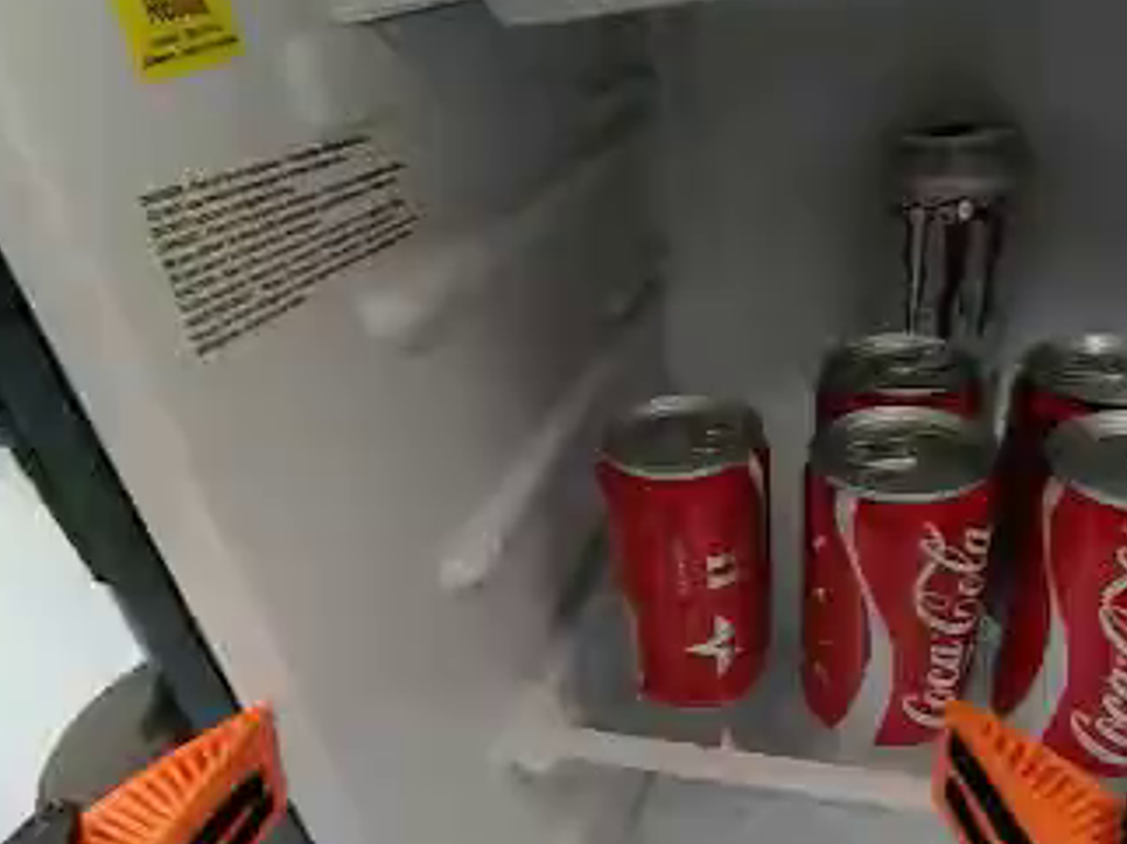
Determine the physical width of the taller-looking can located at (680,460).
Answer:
I'd estimate 0.050 meters.
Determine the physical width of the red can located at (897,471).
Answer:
I'd estimate 0.051 meters.
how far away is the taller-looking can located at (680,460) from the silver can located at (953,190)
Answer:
Around 0.194 meters.
